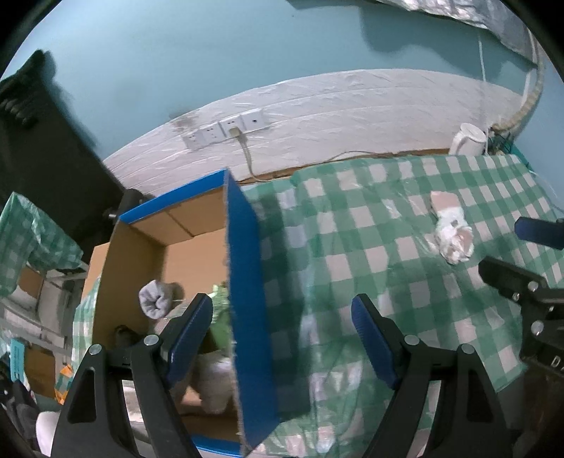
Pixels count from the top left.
> Work out how far the blue cardboard box at [246, 282] is from the camera's viewpoint. (Unit: m) Leave out the unit.
0.216
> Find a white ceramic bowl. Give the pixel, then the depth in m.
Not in the image.
> Checking: how far is point [294, 96] from my camera right now in m? Leave out the unit.
0.610
